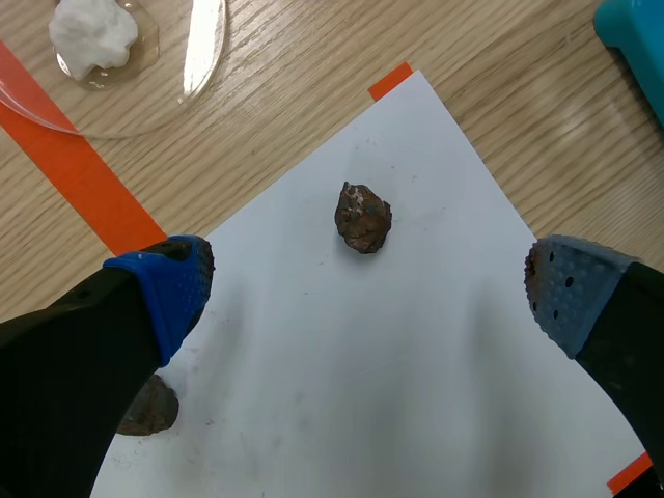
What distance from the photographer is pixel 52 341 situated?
6.3 cm

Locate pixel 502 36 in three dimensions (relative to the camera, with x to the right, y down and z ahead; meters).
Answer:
(0.067, -0.088, 0.162)

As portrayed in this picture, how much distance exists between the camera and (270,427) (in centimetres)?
16.6

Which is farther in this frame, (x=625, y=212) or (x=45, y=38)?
(x=625, y=212)

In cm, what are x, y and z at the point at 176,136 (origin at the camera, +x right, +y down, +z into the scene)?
(-5.9, -4.5, 15.2)

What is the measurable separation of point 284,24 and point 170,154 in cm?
6.5

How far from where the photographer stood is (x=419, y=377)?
6.75 inches

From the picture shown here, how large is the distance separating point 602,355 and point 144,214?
0.150 meters

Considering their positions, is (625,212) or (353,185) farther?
(625,212)

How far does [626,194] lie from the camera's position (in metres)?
0.174

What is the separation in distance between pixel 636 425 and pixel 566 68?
0.144 metres

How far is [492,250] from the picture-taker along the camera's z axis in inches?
6.68

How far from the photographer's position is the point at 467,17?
0.159m

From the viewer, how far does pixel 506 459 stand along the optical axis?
17.9cm

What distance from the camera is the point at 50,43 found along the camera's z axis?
0.472ft

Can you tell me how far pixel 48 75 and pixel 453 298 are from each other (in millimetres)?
175

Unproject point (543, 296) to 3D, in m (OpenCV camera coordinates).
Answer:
(0.053, 0.010, 0.105)

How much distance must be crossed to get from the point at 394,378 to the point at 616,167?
0.428 feet

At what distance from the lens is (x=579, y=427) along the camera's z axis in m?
0.182

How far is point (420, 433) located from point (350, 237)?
9.3cm

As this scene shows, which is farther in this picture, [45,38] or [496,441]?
[496,441]
